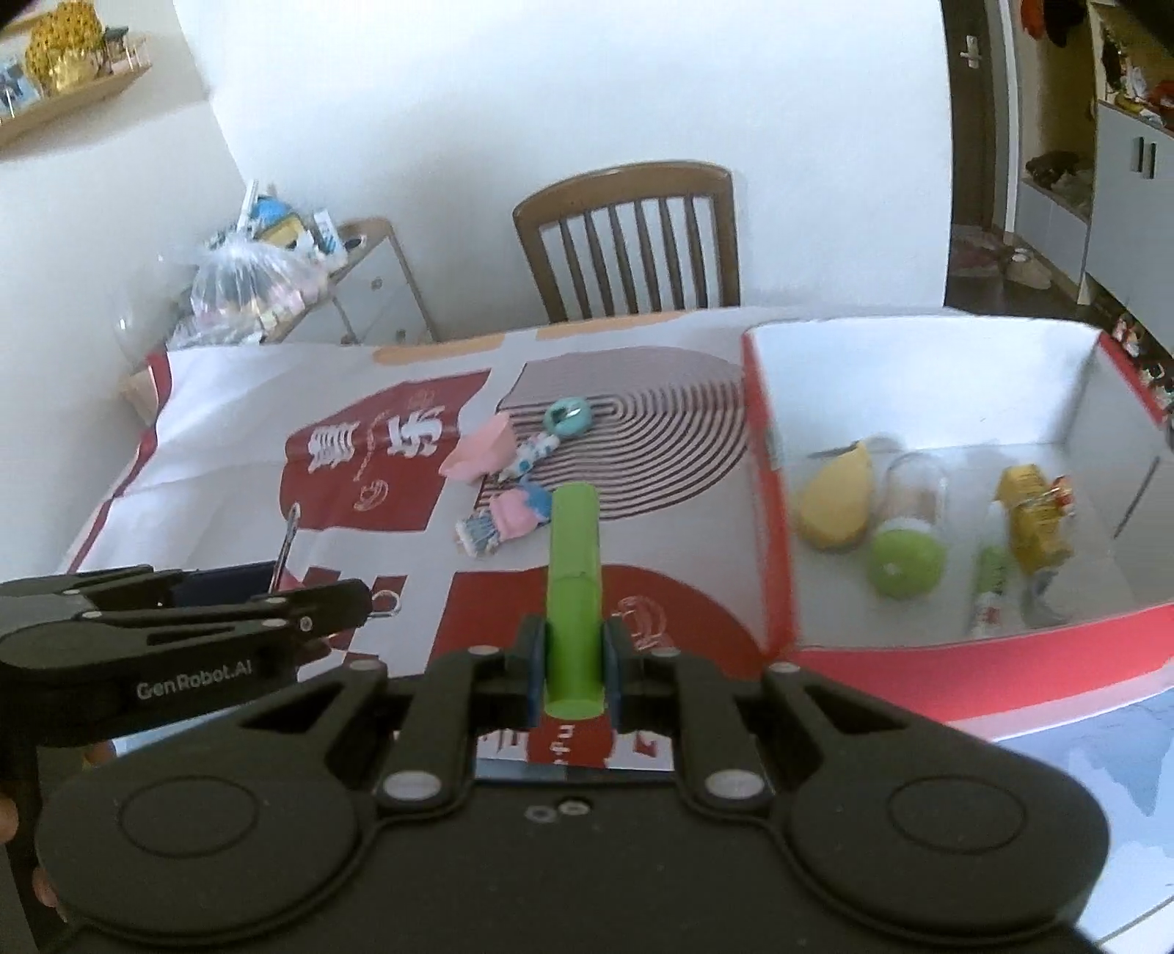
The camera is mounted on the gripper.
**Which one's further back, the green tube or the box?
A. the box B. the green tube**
A. the box

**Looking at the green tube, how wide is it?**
0.6 in

